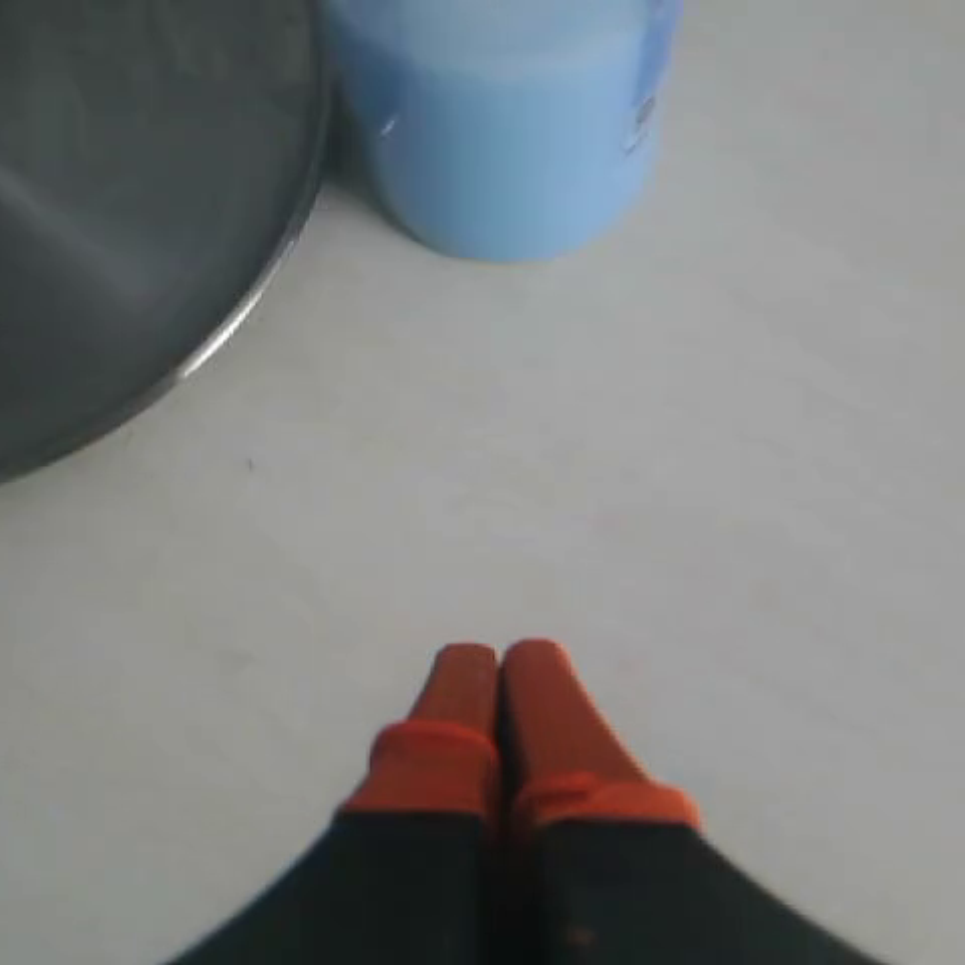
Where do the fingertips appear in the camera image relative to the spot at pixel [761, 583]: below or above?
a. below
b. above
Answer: a.
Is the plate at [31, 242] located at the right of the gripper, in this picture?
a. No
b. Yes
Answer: a.
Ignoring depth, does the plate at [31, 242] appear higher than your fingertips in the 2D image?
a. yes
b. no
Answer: a.
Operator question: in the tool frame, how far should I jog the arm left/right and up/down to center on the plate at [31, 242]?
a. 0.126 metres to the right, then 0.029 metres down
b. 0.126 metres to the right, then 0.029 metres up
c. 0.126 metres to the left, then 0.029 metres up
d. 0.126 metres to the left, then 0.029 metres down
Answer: c.
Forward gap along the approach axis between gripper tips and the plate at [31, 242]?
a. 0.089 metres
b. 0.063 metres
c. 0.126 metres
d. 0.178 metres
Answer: d.
